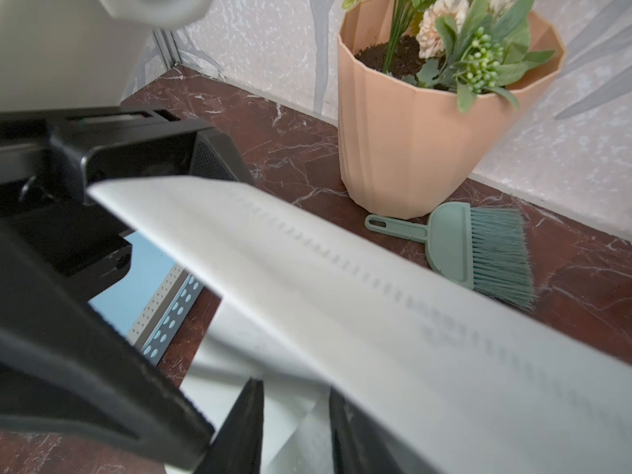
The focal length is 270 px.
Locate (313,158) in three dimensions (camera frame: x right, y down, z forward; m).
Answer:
(-0.006, -0.118, 0.435)

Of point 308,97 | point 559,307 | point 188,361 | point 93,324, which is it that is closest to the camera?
point 93,324

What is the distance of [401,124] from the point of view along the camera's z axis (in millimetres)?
241

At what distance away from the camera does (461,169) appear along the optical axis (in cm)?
28.7

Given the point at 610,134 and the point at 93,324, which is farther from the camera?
the point at 610,134

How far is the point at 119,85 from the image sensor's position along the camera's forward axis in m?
0.106

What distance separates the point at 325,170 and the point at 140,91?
1.408 feet

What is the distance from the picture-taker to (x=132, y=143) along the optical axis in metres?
0.090

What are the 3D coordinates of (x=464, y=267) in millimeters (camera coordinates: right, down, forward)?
(177, 35, 336)

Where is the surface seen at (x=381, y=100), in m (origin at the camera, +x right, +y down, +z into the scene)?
(0.055, -0.110, 0.235)

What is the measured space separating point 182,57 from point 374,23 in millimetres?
504

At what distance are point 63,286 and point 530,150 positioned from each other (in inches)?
19.82

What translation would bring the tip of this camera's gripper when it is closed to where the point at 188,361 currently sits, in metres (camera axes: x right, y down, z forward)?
(-0.130, 0.072, 0.178)

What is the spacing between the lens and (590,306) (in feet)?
1.070

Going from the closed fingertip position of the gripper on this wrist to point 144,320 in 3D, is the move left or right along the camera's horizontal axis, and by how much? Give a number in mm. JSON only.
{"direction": "left", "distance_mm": 138}

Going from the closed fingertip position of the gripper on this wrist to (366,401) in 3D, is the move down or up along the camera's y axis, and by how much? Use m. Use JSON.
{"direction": "up", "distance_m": 0.018}

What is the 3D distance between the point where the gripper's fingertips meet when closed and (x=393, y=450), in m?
0.037

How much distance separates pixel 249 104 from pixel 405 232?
367mm

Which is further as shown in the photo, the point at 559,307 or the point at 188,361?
the point at 559,307

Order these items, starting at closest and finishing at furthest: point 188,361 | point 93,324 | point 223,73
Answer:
1. point 93,324
2. point 188,361
3. point 223,73

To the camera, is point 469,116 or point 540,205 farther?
point 540,205

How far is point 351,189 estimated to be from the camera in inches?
14.59

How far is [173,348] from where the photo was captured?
10.95 inches

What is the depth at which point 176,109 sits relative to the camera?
1.618 ft

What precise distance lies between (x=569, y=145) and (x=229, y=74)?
597mm

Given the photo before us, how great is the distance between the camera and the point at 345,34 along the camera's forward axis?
28.8 centimetres

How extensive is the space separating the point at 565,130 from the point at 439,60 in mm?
227
